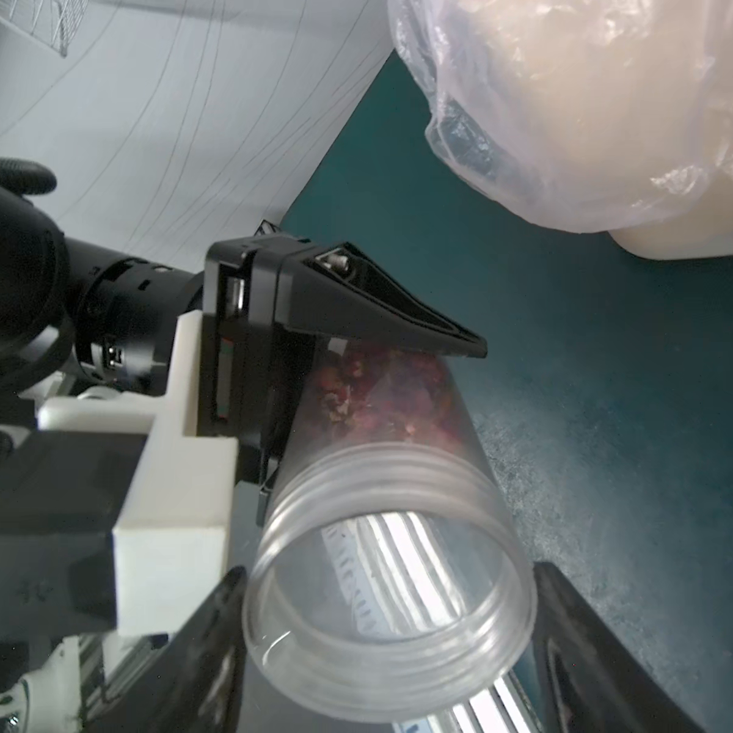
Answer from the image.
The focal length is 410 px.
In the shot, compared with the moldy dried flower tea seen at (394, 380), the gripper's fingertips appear lower.
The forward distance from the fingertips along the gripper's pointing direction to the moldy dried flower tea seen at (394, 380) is 55 millimeters.
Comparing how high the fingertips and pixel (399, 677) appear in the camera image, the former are higher.
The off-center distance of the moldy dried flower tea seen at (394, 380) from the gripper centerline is 2 millimeters to the right.
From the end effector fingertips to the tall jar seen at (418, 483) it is 27 millimeters.
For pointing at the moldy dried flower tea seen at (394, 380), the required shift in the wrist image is up.
